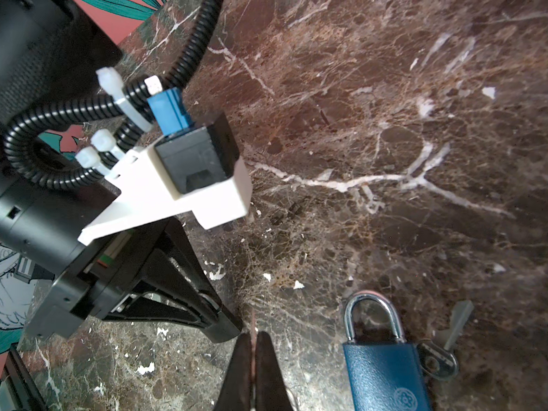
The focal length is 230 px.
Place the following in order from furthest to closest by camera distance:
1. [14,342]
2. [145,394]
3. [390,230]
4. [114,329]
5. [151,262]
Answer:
[14,342] > [114,329] > [145,394] > [390,230] > [151,262]

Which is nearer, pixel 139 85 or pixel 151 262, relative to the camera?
pixel 139 85

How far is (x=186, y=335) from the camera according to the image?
8.62 inches

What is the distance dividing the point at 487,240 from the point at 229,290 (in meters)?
0.18

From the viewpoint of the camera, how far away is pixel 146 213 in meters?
0.11

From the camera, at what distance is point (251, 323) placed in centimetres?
18.8

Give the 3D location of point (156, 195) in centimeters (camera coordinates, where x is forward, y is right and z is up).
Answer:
(10.7, -5.8, 0.5)

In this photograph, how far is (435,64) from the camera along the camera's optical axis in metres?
0.17

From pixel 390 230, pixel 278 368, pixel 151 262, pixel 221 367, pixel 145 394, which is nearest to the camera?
pixel 278 368

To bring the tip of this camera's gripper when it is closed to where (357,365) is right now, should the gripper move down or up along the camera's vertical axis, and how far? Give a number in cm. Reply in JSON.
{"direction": "down", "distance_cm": 3.3}

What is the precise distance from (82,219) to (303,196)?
0.500ft

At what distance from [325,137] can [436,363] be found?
156mm

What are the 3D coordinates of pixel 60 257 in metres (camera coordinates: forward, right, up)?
(0.113, -0.117, -0.027)

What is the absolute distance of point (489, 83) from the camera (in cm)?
15.5

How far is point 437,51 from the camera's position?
174 millimetres

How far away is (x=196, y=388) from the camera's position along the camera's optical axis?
198mm

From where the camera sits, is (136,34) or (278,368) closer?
(278,368)

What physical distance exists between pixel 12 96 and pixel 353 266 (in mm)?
202

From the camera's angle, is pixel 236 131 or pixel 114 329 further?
pixel 114 329

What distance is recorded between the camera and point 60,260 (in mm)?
113

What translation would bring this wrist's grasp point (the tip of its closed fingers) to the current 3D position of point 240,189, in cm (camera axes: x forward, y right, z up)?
(1.3, -0.5, 6.0)

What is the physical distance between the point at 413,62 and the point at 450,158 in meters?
0.07

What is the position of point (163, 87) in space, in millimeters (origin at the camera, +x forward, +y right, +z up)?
(91, -45, 45)

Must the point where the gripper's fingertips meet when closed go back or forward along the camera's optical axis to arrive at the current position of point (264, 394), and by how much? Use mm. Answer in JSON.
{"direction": "back", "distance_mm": 32}

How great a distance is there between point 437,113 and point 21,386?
743 millimetres

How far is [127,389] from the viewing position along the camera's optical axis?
242 mm

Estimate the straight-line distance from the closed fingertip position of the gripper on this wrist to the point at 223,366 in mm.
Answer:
130
